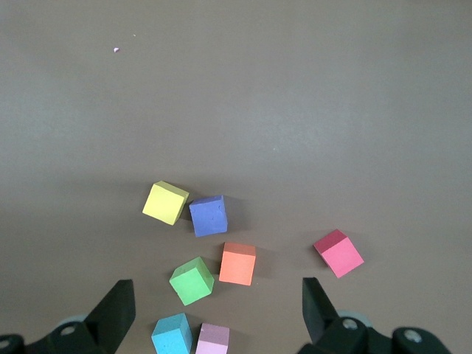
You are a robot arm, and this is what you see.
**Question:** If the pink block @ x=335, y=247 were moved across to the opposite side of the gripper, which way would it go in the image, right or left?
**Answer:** Left.

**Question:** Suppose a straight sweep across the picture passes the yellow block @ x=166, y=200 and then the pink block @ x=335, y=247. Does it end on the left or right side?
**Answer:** Right.

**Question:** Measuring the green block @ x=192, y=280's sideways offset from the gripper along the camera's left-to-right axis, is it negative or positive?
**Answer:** Negative.

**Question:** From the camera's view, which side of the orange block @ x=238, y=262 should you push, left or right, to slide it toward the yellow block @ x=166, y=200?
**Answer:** Right.

